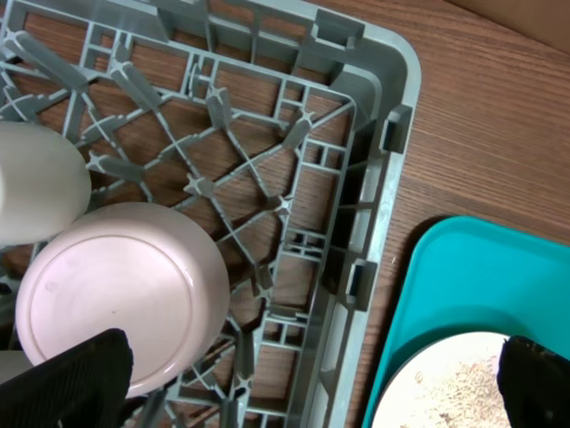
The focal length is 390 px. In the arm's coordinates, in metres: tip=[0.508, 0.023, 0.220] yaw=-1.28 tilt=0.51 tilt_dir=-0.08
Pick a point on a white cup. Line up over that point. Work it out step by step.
White cup: pixel (13, 183)
Where the gripper would land: (262, 265)
Gap right in the picture ≈ -0.121 m
Gap up in the picture ≈ 0.048 m
Picture right, in the arm's axes = (cos(yaw), sin(yaw)) = (cos(-1.28), sin(-1.28)) = (0.287, -0.958)
Picture up, in the arm's axes = (-sin(yaw), cos(yaw)) = (0.958, 0.287)
Move = gap right · picture right + gap up · picture up = -0.121 · (0.287, -0.958) + 0.048 · (0.958, 0.287) = (0.011, 0.130) m
Target = tip + move = (0.508, 0.023) + (0.011, 0.130) = (0.519, 0.153) m
Length of the move = √(0.011² + 0.130²) = 0.130 m
Lined up to begin with (within 0.02 m)? 0.130 ≥ 0.02, so no
